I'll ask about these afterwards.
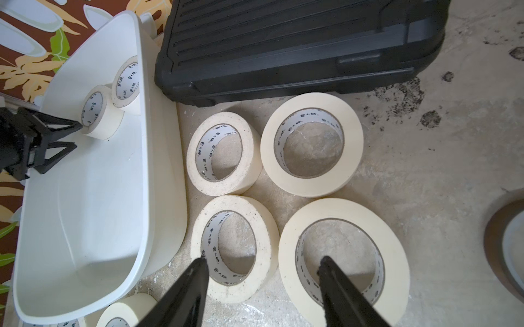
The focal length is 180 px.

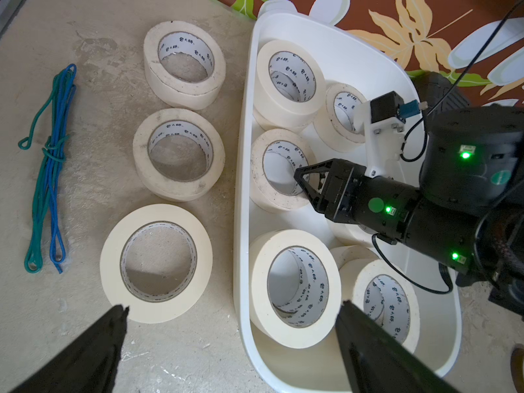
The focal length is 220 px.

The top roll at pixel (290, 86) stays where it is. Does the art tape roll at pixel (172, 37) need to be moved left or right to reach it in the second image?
right
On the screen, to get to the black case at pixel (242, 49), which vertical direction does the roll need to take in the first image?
up
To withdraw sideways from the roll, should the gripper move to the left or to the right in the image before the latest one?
right
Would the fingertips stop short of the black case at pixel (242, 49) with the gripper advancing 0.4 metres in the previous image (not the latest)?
No.
